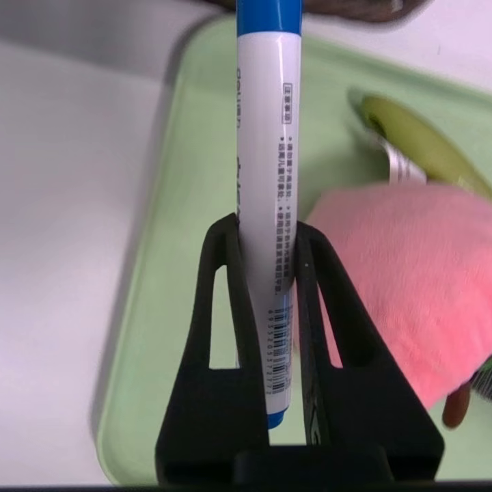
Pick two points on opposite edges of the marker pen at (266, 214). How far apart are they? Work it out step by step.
True size ~ 1.6 cm
Endpoints: (237, 214), (296, 214)
Apparent size = 296 - 237 = 59 px
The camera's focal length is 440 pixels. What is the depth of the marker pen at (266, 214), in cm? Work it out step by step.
Distance = focal length * true size / apparent size = 440 * 1.6 / 59 = 11.9 cm
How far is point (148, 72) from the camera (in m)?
0.246
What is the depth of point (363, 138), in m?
0.261
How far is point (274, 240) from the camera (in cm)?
11.7
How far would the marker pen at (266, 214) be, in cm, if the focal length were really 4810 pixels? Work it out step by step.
Distance = focal length * true size / apparent size = 4810 * 1.6 / 59 = 130.4 cm
